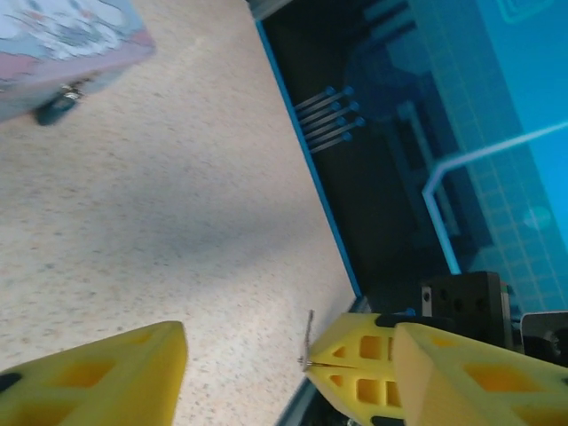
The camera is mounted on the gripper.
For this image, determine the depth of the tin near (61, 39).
23.3 centimetres from the camera.
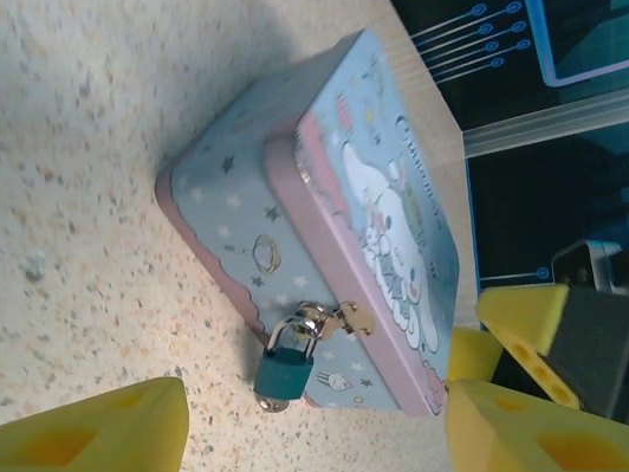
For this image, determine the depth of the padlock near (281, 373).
21.3 centimetres from the camera.
